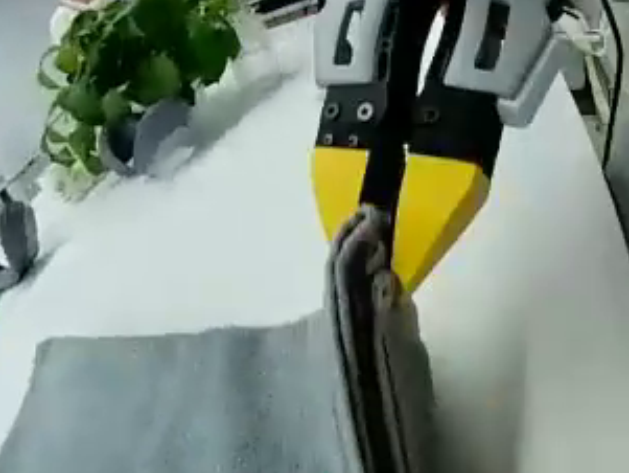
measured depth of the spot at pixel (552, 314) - 7.0 inches
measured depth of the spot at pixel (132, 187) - 23.0 inches
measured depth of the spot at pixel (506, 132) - 12.9 inches
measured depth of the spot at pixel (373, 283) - 5.0 inches
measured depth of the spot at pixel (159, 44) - 22.1 inches
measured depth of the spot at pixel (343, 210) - 5.4 inches
